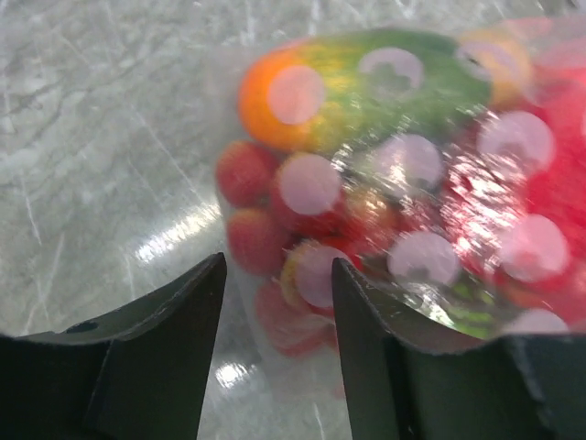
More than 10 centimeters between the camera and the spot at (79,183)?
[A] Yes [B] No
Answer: [A] Yes
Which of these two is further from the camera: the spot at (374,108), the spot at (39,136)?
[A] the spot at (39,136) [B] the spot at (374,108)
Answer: [A] the spot at (39,136)
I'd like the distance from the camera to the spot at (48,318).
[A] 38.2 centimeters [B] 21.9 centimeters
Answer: [B] 21.9 centimeters
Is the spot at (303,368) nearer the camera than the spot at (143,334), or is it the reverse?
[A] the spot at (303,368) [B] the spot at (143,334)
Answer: [B] the spot at (143,334)
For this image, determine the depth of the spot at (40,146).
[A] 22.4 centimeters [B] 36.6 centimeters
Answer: [A] 22.4 centimeters
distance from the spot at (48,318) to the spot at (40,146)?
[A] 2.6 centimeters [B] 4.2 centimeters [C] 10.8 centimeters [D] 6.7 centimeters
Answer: [C] 10.8 centimeters
